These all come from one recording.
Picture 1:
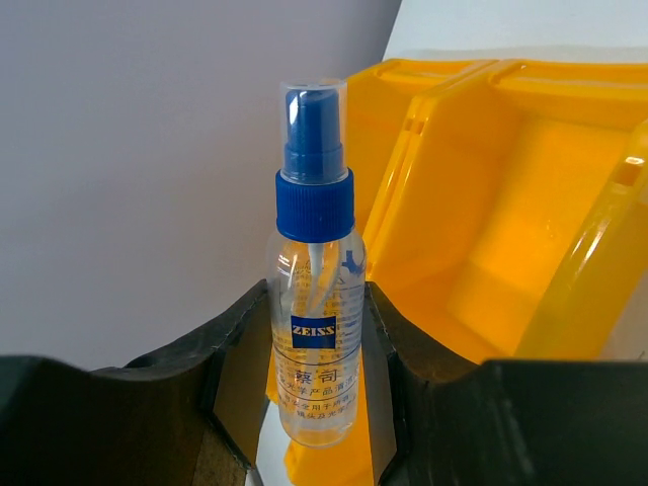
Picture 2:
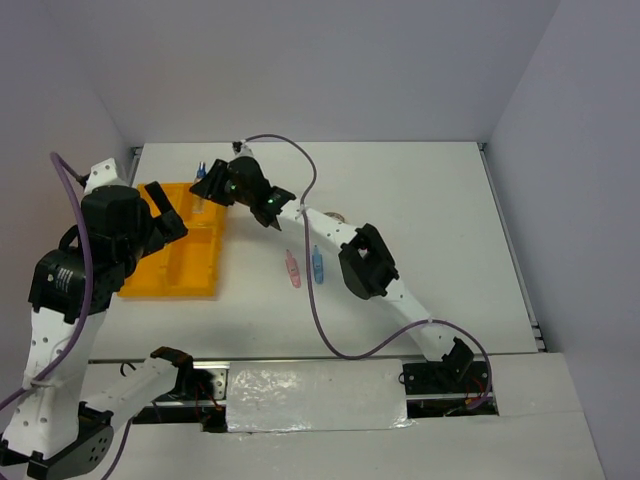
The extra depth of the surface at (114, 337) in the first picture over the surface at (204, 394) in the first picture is thirty-six centimetres.
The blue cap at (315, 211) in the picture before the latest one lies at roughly eleven centimetres from the camera.
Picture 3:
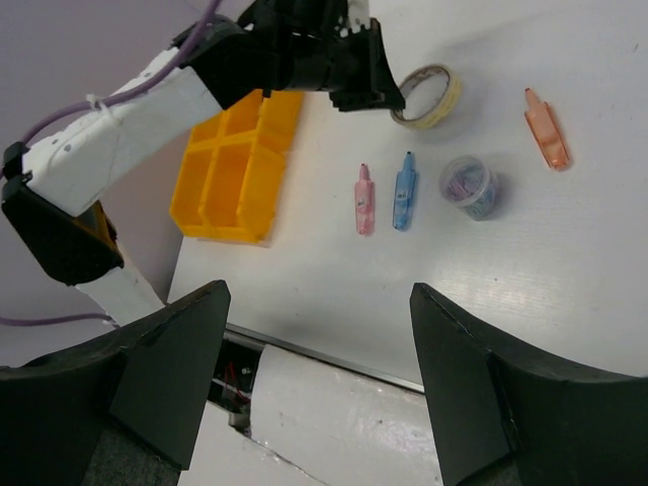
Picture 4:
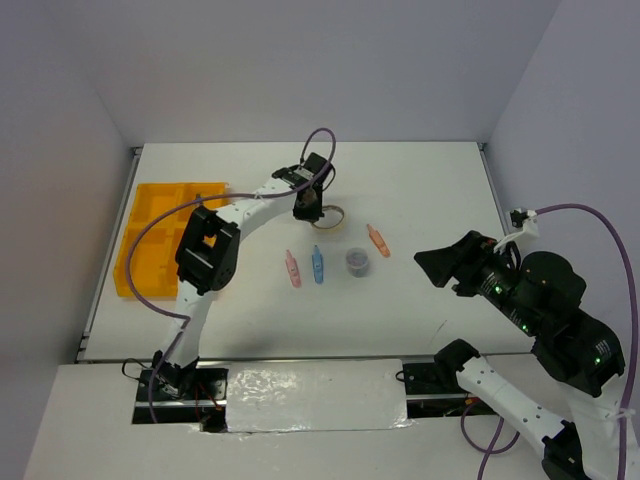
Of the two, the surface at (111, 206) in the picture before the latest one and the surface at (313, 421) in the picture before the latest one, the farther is the surface at (111, 206) in the picture before the latest one.
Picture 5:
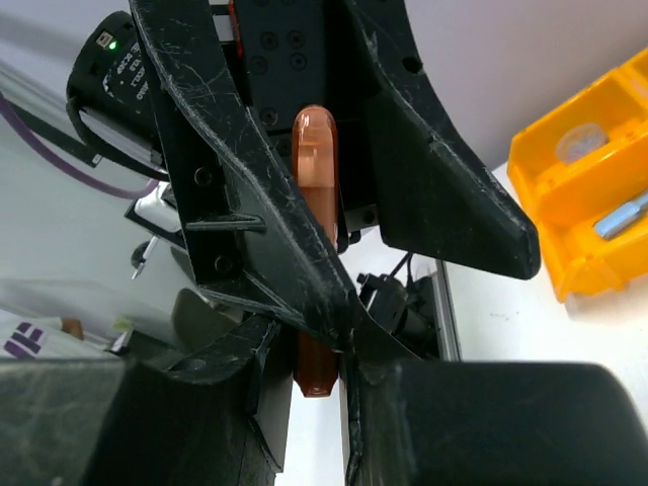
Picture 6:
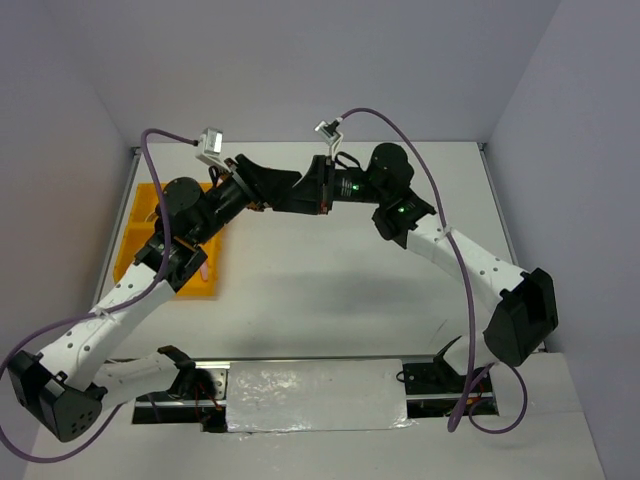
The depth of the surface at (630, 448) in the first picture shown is three centimetres.
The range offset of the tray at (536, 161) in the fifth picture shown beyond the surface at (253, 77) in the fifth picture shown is forty-three centimetres.
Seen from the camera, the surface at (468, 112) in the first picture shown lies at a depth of twenty-three centimetres.
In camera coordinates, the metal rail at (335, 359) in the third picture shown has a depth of fifty-six centimetres.
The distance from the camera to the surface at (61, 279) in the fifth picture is two hundred thirty-eight centimetres.
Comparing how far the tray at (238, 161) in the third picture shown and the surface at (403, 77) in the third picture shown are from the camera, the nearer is the surface at (403, 77) in the third picture shown.
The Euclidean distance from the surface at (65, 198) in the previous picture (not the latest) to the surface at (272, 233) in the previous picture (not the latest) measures two hundred seventy-six centimetres.
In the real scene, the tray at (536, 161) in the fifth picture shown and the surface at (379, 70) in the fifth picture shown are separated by fifty-three centimetres, point to point.
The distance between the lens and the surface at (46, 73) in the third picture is seventy-three centimetres.
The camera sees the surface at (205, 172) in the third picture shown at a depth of eighty-six centimetres.
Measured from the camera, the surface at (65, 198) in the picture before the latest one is two hundred thirty-four centimetres away.
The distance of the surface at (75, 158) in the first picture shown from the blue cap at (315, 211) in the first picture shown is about thirty-four centimetres.
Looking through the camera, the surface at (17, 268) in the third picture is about seventy-one centimetres away.
